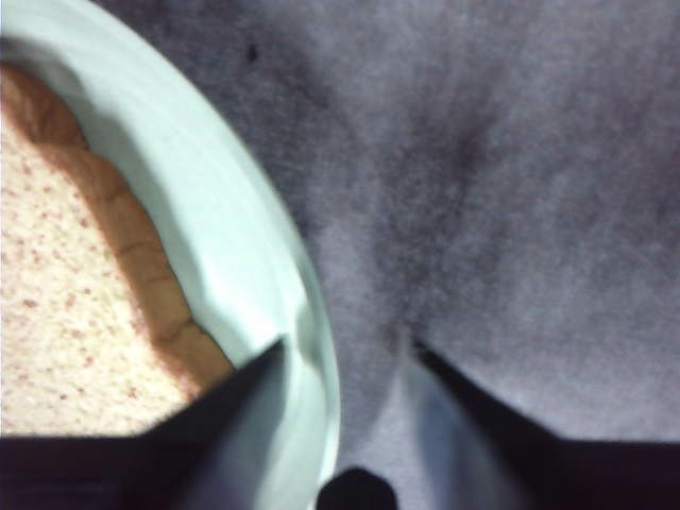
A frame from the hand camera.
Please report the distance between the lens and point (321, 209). 13.2 cm
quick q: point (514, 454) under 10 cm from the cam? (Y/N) Y
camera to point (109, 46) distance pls 12.6 cm
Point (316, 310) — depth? 12.6 cm
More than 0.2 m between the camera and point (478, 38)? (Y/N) N
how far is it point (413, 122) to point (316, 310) 5.4 cm
